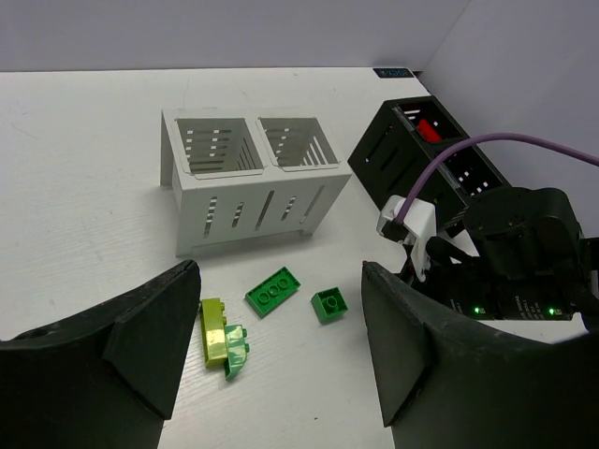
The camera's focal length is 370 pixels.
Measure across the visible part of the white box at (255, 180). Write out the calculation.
Physical span ≈ 14.8 cm
Edge pixels: (244, 111), (265, 234)
Span in pixels = √((265 − 244)² + (234 − 111)²) = 125 px
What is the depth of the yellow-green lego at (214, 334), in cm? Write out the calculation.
Physical span ≈ 6.8 cm
Edge pixels: (210, 298), (218, 365)
Span in pixels = √((218 − 210)² + (365 − 298)²) = 67 px
Distance = focal length × physical span / span in pixels = 370 × 6.8 / 67 = 37.6 cm
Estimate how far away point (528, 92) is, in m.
0.706
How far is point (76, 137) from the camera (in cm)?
48.0
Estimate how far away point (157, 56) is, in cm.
57.8
